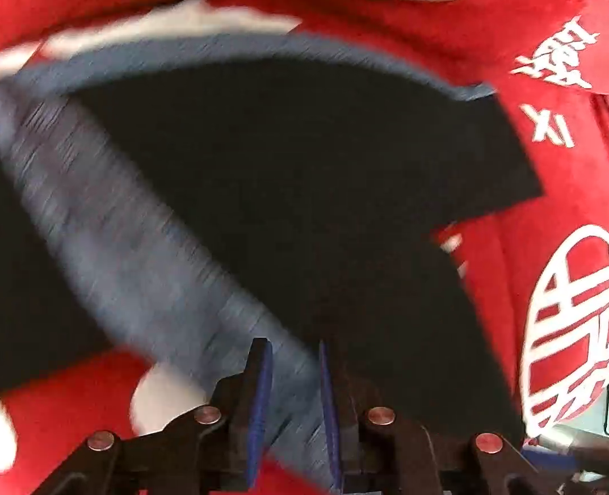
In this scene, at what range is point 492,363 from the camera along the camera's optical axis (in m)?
0.250

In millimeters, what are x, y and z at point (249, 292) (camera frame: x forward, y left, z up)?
(178, 28, -23)

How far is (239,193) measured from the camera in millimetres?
187

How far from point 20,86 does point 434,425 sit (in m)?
0.359

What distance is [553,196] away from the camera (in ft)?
1.103

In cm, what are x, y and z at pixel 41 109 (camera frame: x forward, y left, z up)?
(14.6, 14.8, 7.9)

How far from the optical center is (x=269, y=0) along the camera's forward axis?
0.733 ft

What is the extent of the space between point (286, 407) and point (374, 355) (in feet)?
0.232

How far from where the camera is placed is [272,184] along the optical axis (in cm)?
19.6

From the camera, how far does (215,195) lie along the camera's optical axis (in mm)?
182

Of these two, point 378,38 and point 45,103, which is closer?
point 45,103

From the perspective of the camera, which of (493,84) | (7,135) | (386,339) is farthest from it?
(493,84)

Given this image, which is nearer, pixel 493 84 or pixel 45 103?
pixel 45 103

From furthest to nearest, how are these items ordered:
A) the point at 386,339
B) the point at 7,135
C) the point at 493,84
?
the point at 493,84 > the point at 386,339 > the point at 7,135

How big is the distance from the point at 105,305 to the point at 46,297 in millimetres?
34

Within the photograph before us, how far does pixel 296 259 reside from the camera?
0.195m

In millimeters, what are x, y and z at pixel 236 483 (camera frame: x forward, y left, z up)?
(65, 15, -53)

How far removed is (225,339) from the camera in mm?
164

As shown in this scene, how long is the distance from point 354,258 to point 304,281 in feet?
0.122

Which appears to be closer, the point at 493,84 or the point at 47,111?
the point at 47,111

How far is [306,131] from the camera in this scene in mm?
210

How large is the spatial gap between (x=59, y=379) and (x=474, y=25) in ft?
1.467

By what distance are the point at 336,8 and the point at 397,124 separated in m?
0.118
